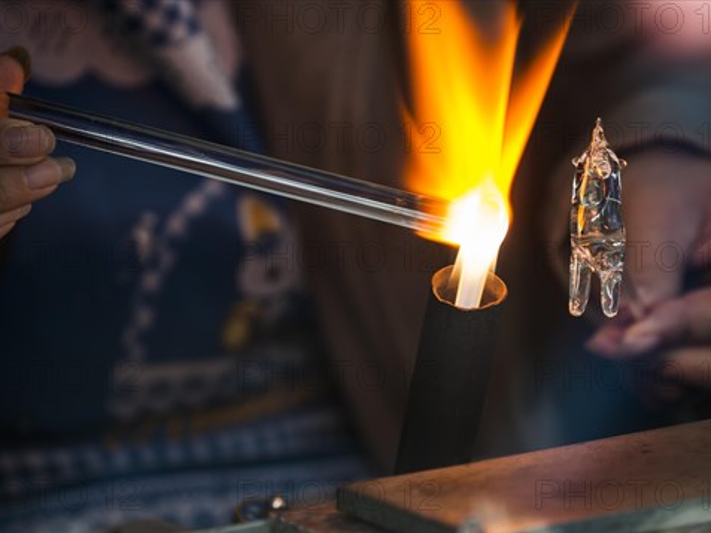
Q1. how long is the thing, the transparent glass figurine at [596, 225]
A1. 6.6 centimeters.

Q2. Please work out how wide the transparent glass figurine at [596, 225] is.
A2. 1.8 centimeters.

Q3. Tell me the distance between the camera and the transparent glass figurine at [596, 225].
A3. 61.1 centimeters.

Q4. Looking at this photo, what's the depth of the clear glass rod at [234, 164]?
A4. 59.8 centimeters.

